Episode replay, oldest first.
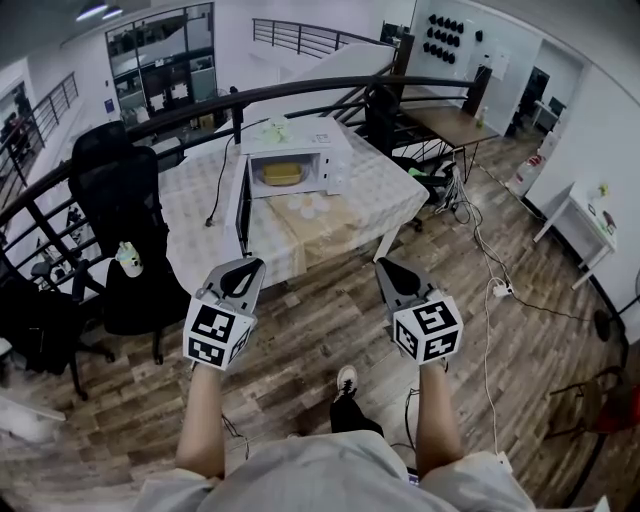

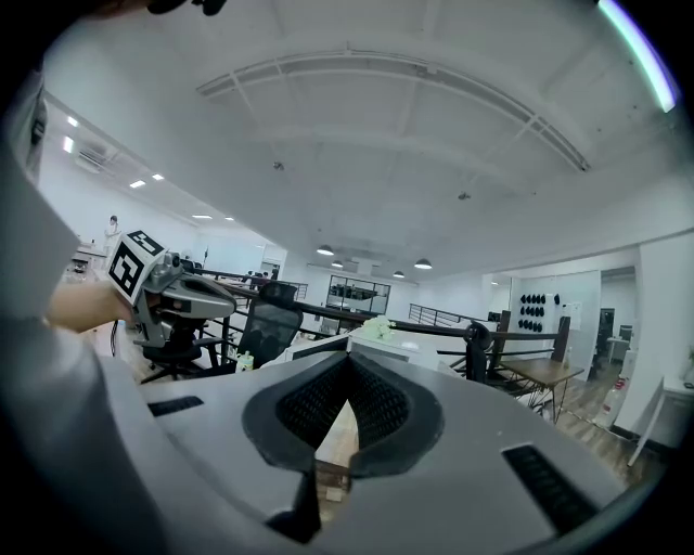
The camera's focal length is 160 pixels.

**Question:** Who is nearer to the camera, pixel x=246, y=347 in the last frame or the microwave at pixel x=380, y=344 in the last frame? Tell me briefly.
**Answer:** the microwave at pixel x=380, y=344 in the last frame

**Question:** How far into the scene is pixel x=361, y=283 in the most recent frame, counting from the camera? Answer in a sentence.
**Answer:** I'd estimate 864 cm.

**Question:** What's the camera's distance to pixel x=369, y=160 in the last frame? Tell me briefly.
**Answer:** About 262 cm.

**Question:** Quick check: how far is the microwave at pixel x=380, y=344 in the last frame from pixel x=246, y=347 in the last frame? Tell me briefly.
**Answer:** Somewhere around 108 cm.

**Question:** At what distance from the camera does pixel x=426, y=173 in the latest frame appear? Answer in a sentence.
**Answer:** It's 262 cm away.

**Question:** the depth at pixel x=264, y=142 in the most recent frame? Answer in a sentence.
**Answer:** The camera is 220 cm from pixel x=264, y=142 in the most recent frame.

